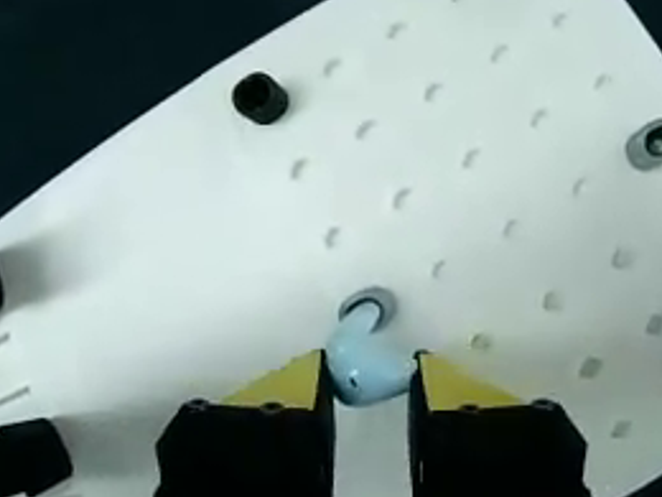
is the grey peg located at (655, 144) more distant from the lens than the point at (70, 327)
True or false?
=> false
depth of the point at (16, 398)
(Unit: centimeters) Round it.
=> 16 cm
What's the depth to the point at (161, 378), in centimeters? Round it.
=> 15 cm
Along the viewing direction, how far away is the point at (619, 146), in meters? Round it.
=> 0.12 m
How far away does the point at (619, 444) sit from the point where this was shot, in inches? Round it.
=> 5 in
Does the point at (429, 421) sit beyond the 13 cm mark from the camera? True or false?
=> false
